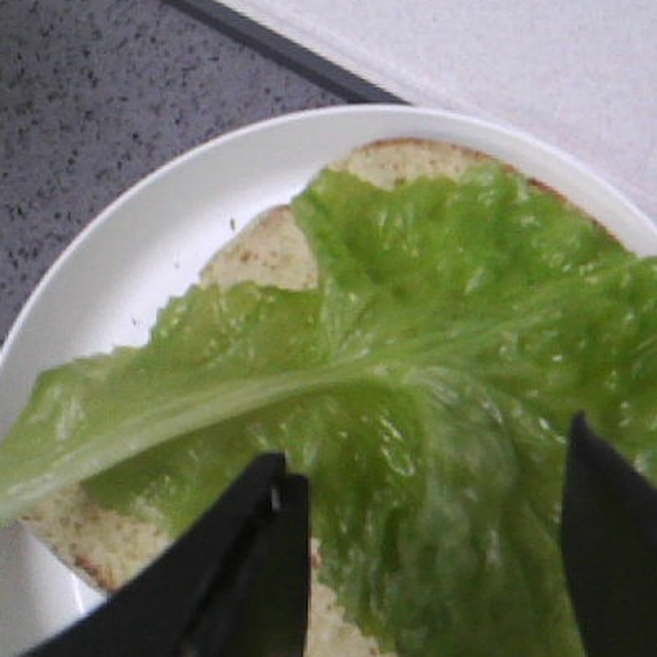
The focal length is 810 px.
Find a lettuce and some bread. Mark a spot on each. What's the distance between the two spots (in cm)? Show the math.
Lettuce: at (473, 316), depth ≈ 18.4 cm
Bread: at (102, 544), depth ≈ 18.4 cm
Difference in the image plane ≈ 9.8 cm
Depth difference = 18.4 - 18.4 = 0.0 cm
Straight-line distance = √(difference in the image plane² + depth difference²) = √(9.8² + 0.0²) = 9.8 cm
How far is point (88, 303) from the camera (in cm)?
21.8
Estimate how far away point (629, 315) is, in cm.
18.2
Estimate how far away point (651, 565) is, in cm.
8.0
